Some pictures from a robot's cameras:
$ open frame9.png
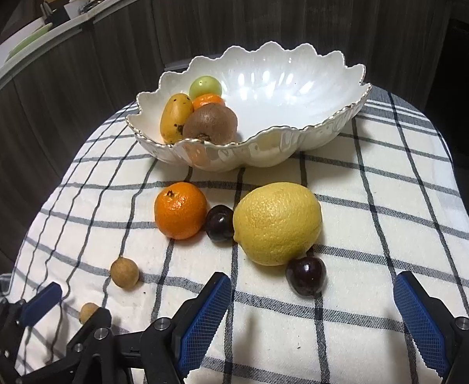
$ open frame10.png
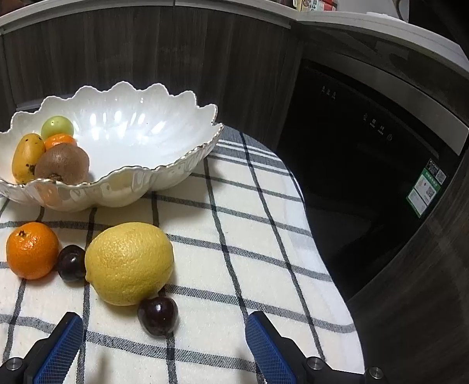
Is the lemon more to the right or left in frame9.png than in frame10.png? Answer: right
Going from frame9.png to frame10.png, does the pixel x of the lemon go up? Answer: no
